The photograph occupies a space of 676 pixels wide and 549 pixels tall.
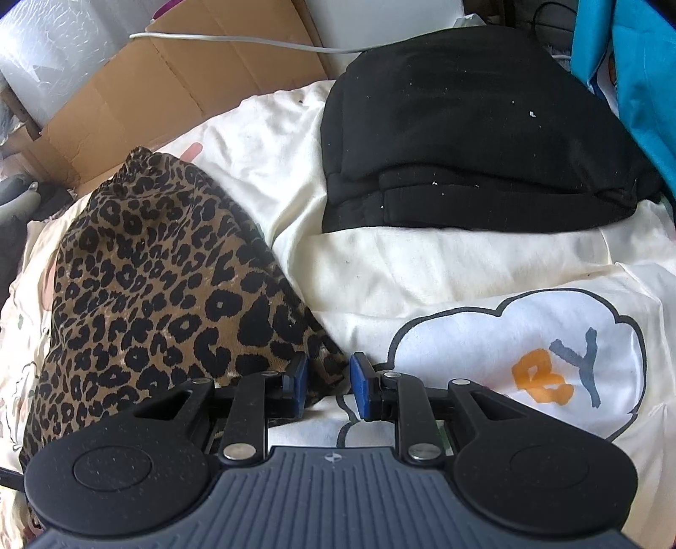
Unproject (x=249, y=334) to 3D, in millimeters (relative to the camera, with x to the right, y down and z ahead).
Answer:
(-46, 25, 163)

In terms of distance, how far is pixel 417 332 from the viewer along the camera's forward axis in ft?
0.479

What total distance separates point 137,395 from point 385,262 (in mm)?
180

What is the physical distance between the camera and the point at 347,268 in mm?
193

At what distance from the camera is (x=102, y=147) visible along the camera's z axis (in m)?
0.501

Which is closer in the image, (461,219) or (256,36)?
(461,219)

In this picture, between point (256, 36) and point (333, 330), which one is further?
point (256, 36)

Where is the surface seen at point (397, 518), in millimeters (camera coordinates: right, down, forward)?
(10, 38, 41)

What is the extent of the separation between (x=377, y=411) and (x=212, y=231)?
0.601 feet

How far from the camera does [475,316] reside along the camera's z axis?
0.141 metres

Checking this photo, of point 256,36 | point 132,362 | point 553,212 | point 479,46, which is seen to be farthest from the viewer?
point 256,36

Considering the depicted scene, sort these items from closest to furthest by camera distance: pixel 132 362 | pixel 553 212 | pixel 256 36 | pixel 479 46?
1. pixel 553 212
2. pixel 132 362
3. pixel 479 46
4. pixel 256 36

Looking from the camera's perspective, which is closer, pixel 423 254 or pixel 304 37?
pixel 423 254

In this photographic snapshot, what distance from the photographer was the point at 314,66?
0.348 m

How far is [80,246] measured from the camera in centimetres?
25.0

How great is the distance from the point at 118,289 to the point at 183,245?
0.088m

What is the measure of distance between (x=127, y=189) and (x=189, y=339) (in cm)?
24.4

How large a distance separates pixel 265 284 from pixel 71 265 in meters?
0.262

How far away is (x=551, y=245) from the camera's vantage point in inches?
5.79

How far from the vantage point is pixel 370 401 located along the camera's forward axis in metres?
0.092

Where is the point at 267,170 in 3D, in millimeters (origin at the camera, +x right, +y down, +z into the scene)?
(-63, -108, 273)

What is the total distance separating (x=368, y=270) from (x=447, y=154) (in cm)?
8.7

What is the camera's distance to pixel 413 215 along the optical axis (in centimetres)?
17.8
